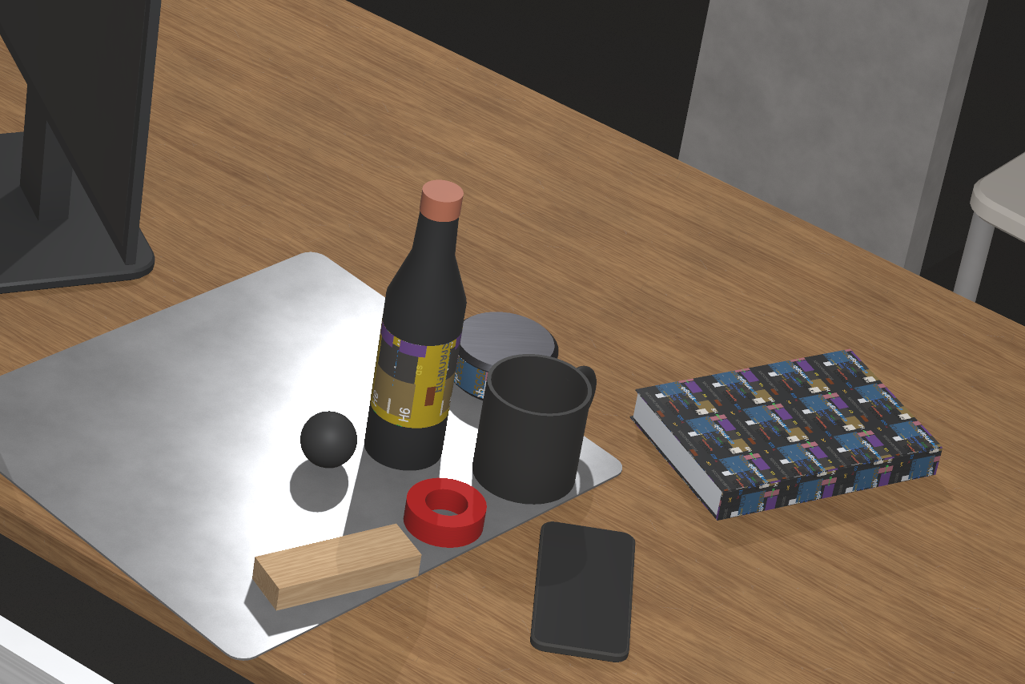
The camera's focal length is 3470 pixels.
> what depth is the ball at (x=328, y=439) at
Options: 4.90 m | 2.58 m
2.58 m
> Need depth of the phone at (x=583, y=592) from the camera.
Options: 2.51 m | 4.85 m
2.51 m
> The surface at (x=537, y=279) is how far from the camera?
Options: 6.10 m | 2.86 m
2.86 m
